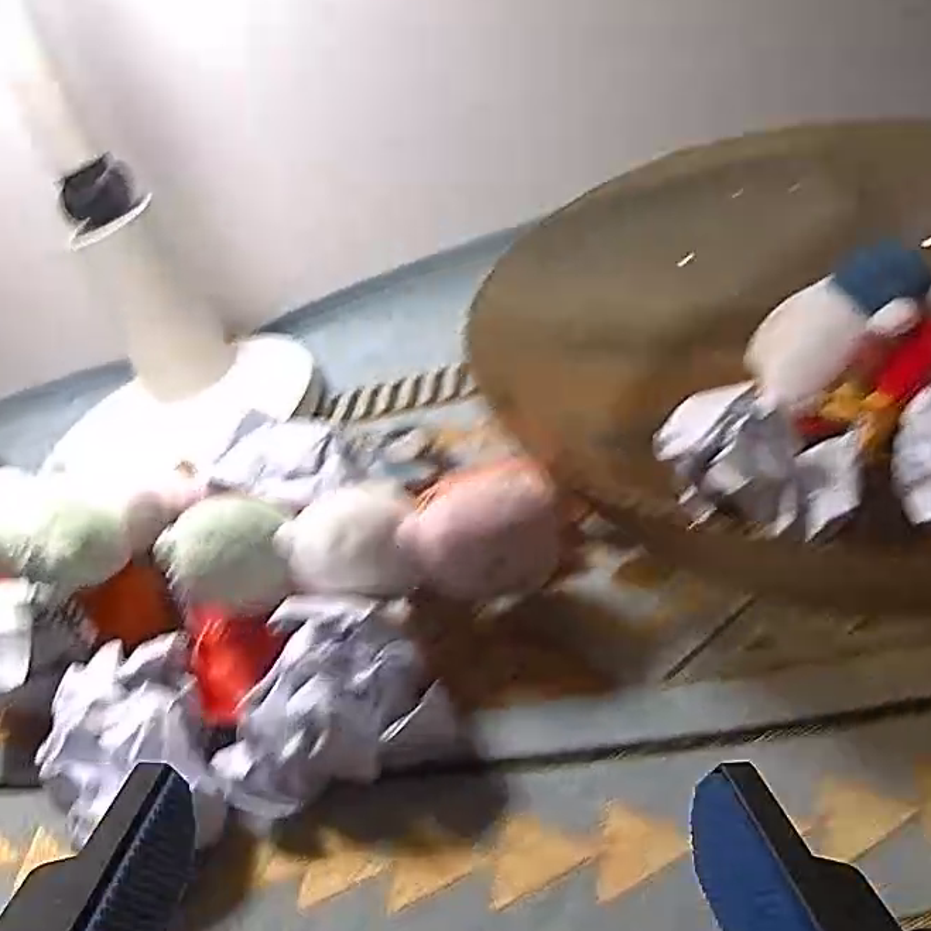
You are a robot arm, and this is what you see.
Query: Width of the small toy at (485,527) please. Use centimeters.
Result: Looks like 4.1 centimeters.
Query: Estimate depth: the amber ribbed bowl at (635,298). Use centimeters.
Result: The amber ribbed bowl at (635,298) sits about 33.3 centimeters away.
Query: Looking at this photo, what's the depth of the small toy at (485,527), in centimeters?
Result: Estimated at 22.1 centimeters.
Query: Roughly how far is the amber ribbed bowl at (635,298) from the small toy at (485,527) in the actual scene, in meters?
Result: Somewhere around 0.162 meters.
